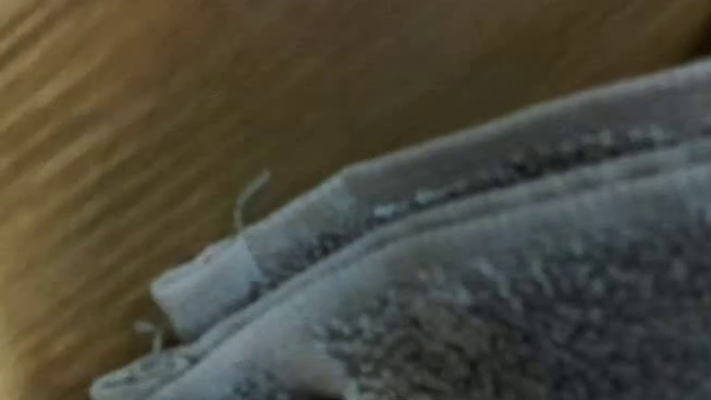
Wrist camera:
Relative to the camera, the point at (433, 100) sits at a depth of 0.122 m.
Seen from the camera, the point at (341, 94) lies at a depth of 0.119 m.
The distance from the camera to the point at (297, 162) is 0.122 m.
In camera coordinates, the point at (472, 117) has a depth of 0.123 m.
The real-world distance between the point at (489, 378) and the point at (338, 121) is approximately 0.048 m.
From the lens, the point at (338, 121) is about 0.121 m away.
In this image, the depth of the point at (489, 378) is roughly 0.127 m.
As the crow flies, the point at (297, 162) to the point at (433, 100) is 0.023 m.
